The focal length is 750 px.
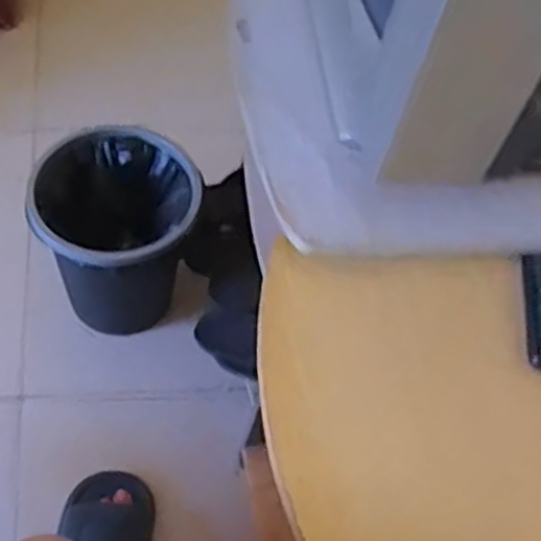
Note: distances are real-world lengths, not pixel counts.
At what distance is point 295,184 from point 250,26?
21.5 cm

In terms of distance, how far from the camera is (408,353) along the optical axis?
2.190 feet

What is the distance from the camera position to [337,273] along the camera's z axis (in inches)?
27.04

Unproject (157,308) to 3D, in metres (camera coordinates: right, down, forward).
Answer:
(-0.184, 0.063, 1.194)

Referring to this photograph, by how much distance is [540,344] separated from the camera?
662mm

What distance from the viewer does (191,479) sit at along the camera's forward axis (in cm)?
104.0

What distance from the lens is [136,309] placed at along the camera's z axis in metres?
1.185

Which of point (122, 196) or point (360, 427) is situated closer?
point (360, 427)

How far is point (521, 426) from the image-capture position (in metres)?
0.637

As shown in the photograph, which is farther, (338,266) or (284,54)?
(284,54)

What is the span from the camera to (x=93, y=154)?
43.33 inches

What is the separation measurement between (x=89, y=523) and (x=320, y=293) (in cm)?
50.4

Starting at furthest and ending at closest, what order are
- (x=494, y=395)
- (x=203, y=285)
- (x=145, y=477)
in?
(x=203, y=285) → (x=145, y=477) → (x=494, y=395)

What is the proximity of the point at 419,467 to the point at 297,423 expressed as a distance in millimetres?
101

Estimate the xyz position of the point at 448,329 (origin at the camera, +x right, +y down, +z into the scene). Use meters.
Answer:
(0.147, 0.053, 0.674)

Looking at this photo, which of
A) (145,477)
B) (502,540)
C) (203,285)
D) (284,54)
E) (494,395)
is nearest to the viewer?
(502,540)

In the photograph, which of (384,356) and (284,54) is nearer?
(384,356)

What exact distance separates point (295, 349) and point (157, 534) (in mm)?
496

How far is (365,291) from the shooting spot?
68.6 centimetres

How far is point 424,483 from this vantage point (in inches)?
24.21

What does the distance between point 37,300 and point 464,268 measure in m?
0.765

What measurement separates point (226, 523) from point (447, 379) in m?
0.475

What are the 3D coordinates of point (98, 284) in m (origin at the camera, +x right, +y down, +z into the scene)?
(-0.272, 0.023, 1.157)
